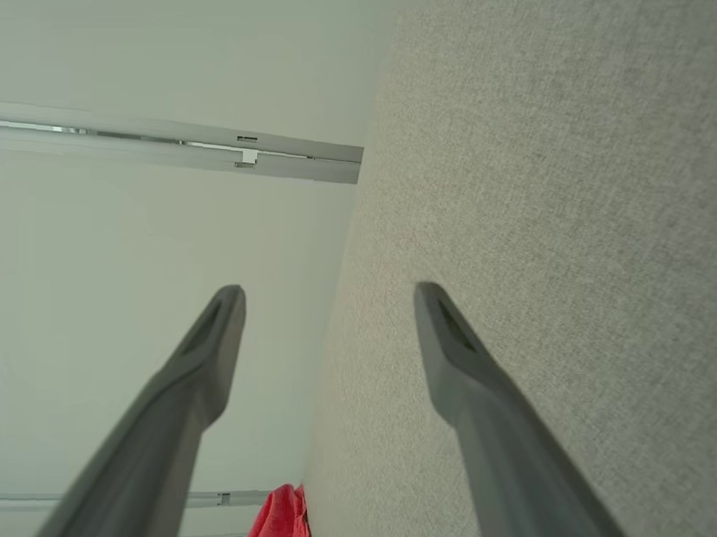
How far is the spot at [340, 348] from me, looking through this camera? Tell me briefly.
432 mm, roughly.
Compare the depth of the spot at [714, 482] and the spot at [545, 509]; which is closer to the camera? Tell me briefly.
The spot at [545, 509] is closest.
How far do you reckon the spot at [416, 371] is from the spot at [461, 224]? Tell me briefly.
95 mm or so.
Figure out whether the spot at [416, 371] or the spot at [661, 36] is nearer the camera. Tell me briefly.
Looks like the spot at [661, 36].
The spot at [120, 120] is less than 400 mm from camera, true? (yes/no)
no
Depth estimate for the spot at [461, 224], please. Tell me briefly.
230 mm from the camera.
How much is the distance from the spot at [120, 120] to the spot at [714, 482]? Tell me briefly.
approx 758 mm
